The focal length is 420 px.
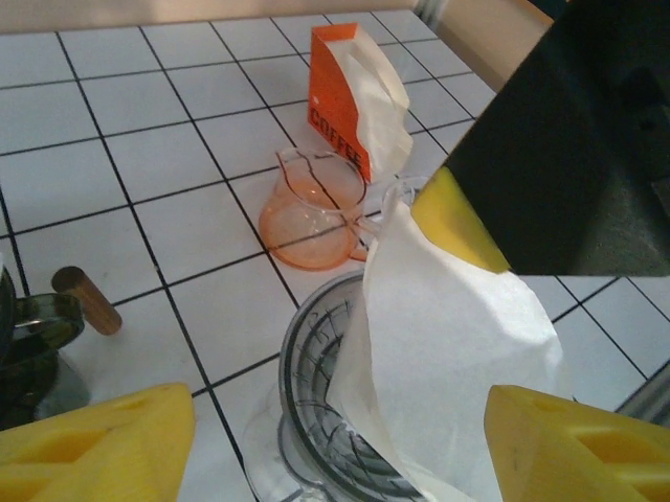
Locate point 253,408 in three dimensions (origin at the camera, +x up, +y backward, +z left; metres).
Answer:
(-0.124, -0.329, 0.063)

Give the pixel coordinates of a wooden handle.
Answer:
[86, 298]

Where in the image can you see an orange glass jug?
(312, 213)

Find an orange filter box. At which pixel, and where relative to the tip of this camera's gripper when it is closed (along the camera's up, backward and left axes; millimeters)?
(340, 89), offset (208, -343, -7)

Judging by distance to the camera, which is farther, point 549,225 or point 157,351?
point 157,351

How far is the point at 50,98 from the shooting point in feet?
1.495

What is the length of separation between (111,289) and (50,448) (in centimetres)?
31.9

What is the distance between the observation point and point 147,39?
0.552m

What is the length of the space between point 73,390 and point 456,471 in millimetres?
283

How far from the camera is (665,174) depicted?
0.084 metres

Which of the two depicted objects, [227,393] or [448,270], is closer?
[448,270]

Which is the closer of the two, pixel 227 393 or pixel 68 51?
pixel 227 393

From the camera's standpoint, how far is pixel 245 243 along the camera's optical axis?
0.413m

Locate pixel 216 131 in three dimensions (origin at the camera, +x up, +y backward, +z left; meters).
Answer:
(0.144, -0.488, 0.138)

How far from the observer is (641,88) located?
0.255 ft

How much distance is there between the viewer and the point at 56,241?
14.45 inches

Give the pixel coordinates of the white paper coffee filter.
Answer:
(450, 345)

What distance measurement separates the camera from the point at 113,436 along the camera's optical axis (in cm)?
6.7

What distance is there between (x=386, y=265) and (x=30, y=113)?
0.476 metres

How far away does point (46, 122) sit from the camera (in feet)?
1.431

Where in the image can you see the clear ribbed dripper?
[314, 388]

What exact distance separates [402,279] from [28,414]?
0.660 ft
